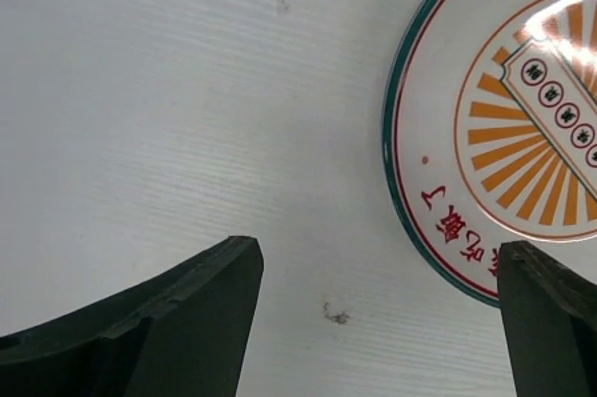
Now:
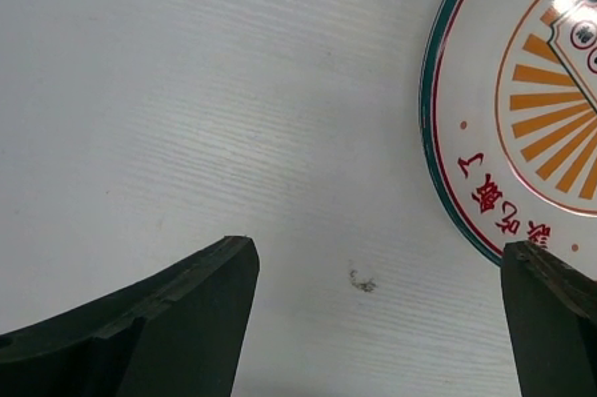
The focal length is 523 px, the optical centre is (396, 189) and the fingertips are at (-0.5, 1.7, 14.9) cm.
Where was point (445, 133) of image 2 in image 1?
[408, 168]
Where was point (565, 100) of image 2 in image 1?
[520, 133]
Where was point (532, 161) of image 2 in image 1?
[492, 192]
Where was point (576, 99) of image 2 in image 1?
[530, 131]
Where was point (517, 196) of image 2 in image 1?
[480, 225]
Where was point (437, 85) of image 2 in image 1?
[398, 123]
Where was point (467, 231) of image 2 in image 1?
[433, 261]
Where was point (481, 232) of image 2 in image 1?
[447, 261]
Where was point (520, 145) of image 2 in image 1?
[480, 177]
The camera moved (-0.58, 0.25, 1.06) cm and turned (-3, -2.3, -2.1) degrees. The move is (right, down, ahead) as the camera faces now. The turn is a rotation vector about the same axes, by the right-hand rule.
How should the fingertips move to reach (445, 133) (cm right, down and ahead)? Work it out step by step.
In image 1: (408, 168)
Lens distortion: small
Corrected for the turn = (408, 168) rotated by (3, 2.3, 2.1) degrees = (430, 141)
Parallax in x = 430 - 445 = -15 px
Pixels from centre = 430 - 396 = 34 px
Depth = (focal length · move right - pixels from centre · move ahead) / parallax = (523 · (-0.58) - 34 · 1.06) / (-15) = (-303.34 - 36.04) / (-15) = -339.38 / (-15) = 22.6 cm
Right of the camera = (x - centre x) · depth / focal length = (445 - 396) · 22.6 / 523 = 2.1 cm
Down from the camera = (y - centre y) · depth / focal length = (133 - 189) · 22.6 / 523 = -2.4 cm
Offset = (right, down, depth) - fingertips = (2.1, -2.4, 22.6) - (-0.5, 1.7, 14.9) = (2.6, -4.1, 7.7) cm
Would closing now pinch that exact spot? no
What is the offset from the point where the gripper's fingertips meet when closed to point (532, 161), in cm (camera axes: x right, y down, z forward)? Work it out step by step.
In image 1: (492, 192)
Lens distortion: small
Corrected for the turn = (492, 192) rotated by (3, 2.3, 2.1) degrees = (514, 168)
Parallax in x = 514 - 532 = -18 px
Pixels from centre = 514 - 396 = 118 px
Depth = (focal length · move right - pixels from centre · move ahead) / parallax = (523 · (-0.58) - 118 · 1.06) / (-18) = (-303.34 - 125.08) / (-18) = -428.42 / (-18) = 23.8 cm
Right of the camera = (x - centre x) · depth / focal length = (532 - 396) · 23.8 / 523 = 6.2 cm
Down from the camera = (y - centre y) · depth / focal length = (161 - 189) · 23.8 / 523 = -1.3 cm
Offset = (right, down, depth) - fingertips = (6.2, -1.3, 23.8) - (-0.5, 1.7, 14.9) = (6.7, -3.0, 8.9) cm
Would closing now pinch that exact spot? no
